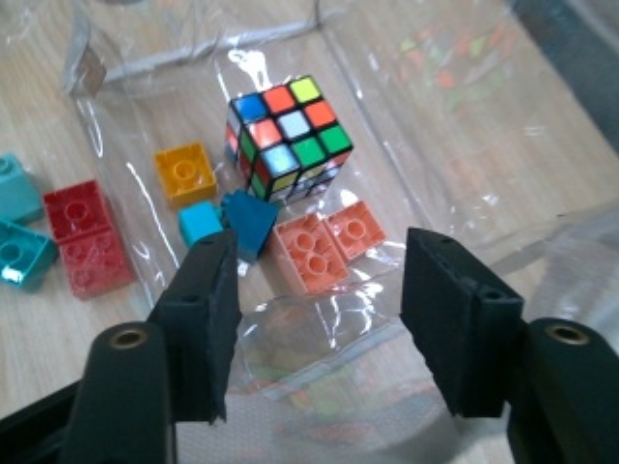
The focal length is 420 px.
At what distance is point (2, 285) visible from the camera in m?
0.235

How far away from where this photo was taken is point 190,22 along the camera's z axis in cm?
31.2

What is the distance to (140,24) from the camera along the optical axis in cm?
30.4

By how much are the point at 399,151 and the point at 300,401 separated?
0.192 metres

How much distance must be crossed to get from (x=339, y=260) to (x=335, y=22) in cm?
20.7

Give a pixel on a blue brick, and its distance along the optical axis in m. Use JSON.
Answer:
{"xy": [252, 221], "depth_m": 0.249}

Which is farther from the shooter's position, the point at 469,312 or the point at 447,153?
the point at 447,153

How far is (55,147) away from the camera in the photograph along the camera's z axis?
26.6 centimetres

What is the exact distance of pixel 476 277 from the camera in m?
0.078

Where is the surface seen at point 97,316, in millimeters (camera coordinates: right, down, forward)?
(-126, 50, 243)

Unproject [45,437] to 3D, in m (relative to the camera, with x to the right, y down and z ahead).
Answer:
(-0.038, 0.030, 0.058)

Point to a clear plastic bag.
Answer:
[420, 116]

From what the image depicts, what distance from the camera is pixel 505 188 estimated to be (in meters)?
0.337

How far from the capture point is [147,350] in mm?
62

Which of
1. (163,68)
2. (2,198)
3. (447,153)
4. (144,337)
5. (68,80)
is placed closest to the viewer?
(144,337)

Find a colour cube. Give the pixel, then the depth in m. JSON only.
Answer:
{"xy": [291, 130], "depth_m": 0.242}

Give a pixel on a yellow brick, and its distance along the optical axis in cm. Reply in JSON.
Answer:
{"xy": [186, 174], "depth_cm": 26.6}

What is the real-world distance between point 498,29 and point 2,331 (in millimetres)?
449

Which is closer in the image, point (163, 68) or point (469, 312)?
point (469, 312)

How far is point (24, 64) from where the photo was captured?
279 millimetres

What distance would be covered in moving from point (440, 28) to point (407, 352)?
0.913 feet
